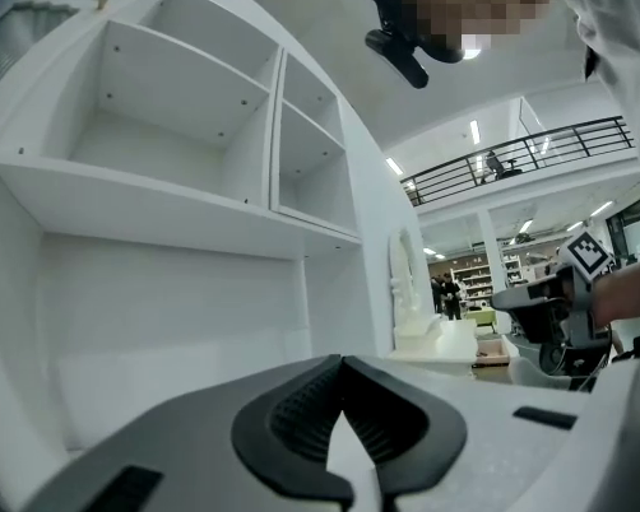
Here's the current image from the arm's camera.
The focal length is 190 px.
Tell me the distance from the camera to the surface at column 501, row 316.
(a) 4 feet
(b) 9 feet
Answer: b
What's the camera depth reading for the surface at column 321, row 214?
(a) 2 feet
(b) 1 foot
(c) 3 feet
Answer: a
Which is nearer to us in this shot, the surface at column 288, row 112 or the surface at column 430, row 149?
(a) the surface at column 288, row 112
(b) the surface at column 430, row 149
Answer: a
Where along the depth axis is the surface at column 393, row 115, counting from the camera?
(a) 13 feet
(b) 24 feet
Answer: a
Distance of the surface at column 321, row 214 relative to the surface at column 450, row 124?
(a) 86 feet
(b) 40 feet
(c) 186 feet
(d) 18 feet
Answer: d
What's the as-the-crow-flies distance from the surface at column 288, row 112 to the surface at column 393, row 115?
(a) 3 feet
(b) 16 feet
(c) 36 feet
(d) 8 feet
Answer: b
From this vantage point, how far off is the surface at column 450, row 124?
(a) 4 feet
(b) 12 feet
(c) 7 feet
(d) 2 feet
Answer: b
